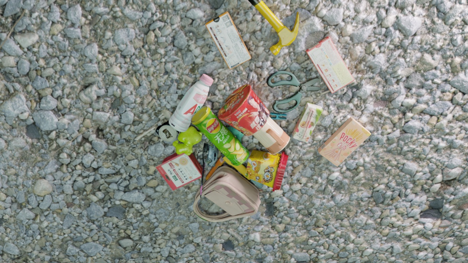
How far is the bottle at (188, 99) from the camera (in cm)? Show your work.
Opposite edges: (209, 76), (174, 129)
Actual size ≈ 20.1 cm
Size in the image = sqrt((209 - 174)^2 + (129 - 76)^2) = 64 px
Focal length ≈ 340 px
Distance = focal length * actual size / size in the image = 340 * 20.1 / 64 = 106.8 cm
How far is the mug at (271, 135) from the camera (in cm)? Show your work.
Opposite edges: (263, 126), (284, 147)
Actual size ≈ 9.8 cm
Size in the image = sqrt((284 - 263)^2 + (147 - 126)^2) = 30 px
Distance = focal length * actual size / size in the image = 340 * 9.8 / 30 = 111.1 cm
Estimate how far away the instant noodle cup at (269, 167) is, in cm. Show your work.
Opposite edges: (283, 152), (273, 191)
Actual size ≈ 13.5 cm
Size in the image = sqrt((283 - 273)^2 + (191 - 152)^2) = 40 px
Distance = focal length * actual size / size in the image = 340 * 13.5 / 40 = 114.8 cm
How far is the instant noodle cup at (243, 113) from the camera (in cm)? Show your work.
Opposite edges: (229, 94), (256, 131)
Actual size ≈ 14.2 cm
Size in the image = sqrt((256 - 229)^2 + (131 - 94)^2) = 46 px
Distance = focal length * actual size / size in the image = 340 * 14.2 / 46 = 105.0 cm
